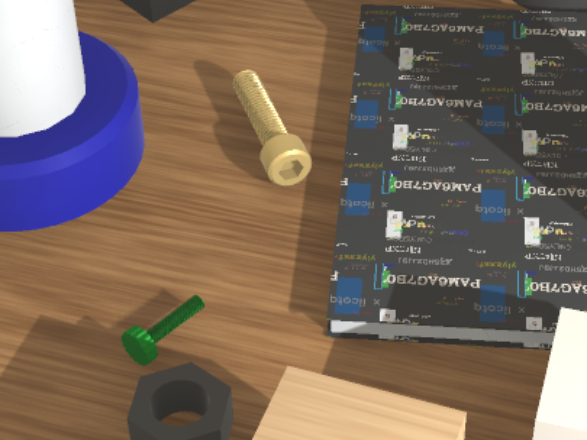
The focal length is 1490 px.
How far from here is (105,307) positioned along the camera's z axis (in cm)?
55.8

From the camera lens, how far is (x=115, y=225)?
0.591 meters

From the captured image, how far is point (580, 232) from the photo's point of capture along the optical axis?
0.567 metres

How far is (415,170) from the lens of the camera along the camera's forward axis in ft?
1.951

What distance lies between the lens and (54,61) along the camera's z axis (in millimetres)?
566

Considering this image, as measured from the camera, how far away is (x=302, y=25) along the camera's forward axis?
2.247 feet

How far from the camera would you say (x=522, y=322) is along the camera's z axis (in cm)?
53.4
